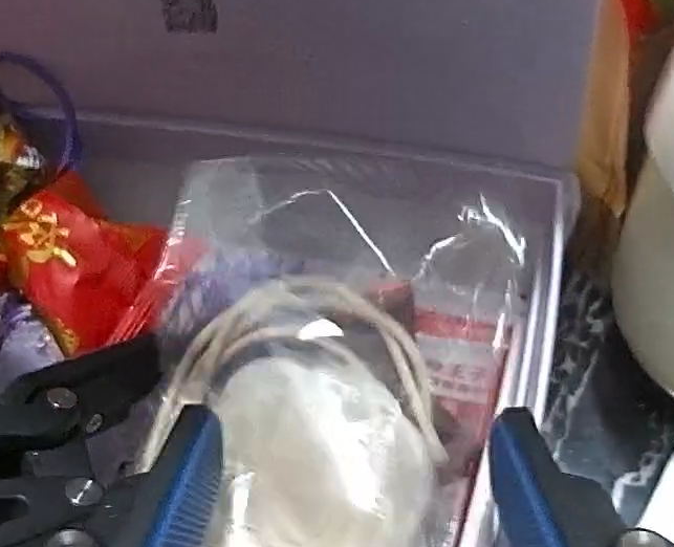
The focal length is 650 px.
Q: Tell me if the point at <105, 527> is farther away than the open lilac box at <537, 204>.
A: No
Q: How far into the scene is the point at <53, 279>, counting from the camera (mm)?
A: 155 millimetres
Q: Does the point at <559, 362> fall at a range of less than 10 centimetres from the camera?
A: No
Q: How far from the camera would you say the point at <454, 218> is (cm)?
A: 18.1 centimetres
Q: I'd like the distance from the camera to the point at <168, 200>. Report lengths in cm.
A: 22.9 centimetres
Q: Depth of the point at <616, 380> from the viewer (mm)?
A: 190 millimetres
